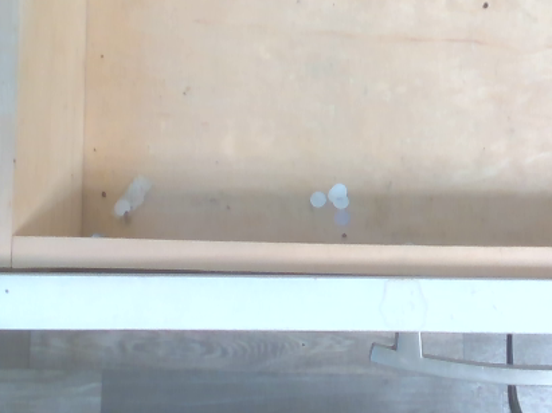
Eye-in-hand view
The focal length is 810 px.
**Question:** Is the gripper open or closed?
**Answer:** This cannot be determined, as no gripper is clearly visible in the photo.

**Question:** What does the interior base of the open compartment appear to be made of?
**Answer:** It appears to be made of light-coloured wood or plywood.

**Question:** Estimate how far from the lens the handle near column 528, row 372 is. Roughly is fine.
**Answer:** 0.35 m

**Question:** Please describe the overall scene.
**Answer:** The photo looks down into an open drawer with a pale interior that holds a few small, whitish, translucent round pieces and some dark specks. The drawer has a white front edge with a silver-grey handle attached to it. Below the drawer, a greyish floor with a wood-grain pattern and a dark cable are visible.

